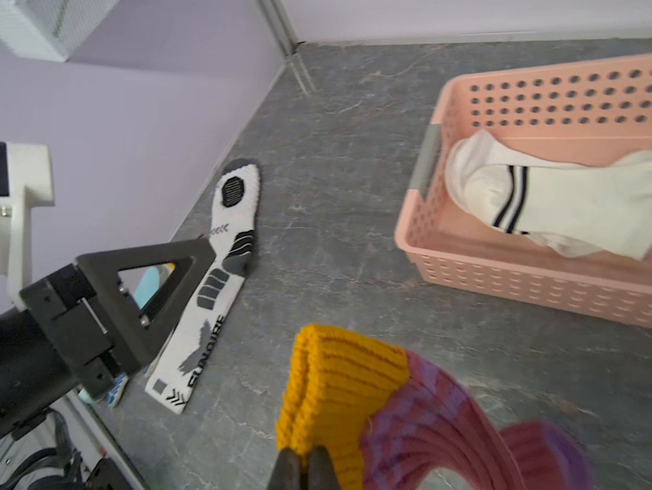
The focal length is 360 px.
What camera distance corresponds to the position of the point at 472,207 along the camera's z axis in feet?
1.305

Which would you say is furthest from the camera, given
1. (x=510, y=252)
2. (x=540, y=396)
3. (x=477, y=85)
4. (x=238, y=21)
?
(x=238, y=21)

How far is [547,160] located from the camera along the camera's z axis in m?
0.420

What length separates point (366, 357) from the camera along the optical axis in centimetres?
10.5

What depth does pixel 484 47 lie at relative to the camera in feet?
1.801

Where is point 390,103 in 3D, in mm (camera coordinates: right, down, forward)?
(94, -196, 564)

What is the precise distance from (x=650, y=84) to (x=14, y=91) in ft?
2.259

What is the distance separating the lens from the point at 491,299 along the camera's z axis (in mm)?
373

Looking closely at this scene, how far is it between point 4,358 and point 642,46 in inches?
25.31

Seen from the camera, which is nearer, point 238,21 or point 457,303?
point 457,303

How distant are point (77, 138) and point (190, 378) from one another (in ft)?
1.189

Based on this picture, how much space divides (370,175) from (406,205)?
16.1 cm

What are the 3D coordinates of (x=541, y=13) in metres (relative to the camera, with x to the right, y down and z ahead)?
(0.279, -0.281, 0.515)

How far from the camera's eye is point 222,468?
1.264 feet

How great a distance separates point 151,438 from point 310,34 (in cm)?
71.0

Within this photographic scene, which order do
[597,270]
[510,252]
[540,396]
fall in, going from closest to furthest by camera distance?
[540,396]
[597,270]
[510,252]

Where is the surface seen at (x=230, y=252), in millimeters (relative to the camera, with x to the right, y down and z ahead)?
(-141, 10, 524)

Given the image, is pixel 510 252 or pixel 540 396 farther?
pixel 510 252

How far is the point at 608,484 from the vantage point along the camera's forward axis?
11.04 inches

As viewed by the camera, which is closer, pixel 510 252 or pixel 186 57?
pixel 510 252

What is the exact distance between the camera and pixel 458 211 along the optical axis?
428 millimetres

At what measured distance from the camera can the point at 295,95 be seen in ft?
2.192

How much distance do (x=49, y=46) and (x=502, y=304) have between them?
0.503m
